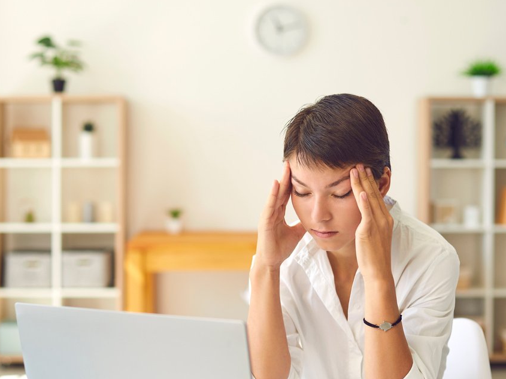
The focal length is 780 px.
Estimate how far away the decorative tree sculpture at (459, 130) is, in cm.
486.7
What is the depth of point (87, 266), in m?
4.676
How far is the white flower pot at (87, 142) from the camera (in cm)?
473.0
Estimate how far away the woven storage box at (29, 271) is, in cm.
469.9
